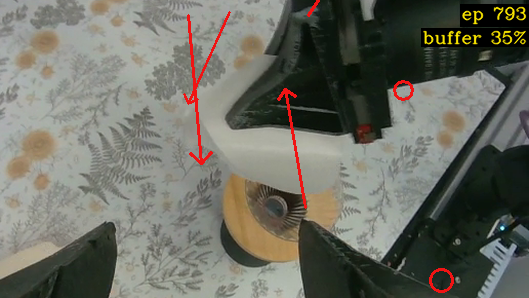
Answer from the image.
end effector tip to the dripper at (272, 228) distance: 27.7 cm
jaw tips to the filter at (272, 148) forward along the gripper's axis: 9.9 cm
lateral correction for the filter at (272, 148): right
